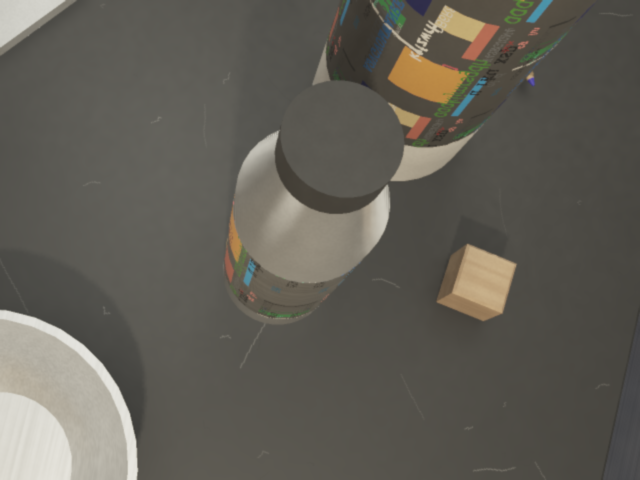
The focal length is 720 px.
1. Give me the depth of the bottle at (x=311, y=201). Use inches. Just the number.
6.9
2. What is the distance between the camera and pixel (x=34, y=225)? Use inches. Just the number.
11.6
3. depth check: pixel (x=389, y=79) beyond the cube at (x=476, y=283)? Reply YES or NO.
NO.
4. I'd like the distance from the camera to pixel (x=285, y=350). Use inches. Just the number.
11.8
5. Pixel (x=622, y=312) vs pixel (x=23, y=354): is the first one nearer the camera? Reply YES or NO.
NO.
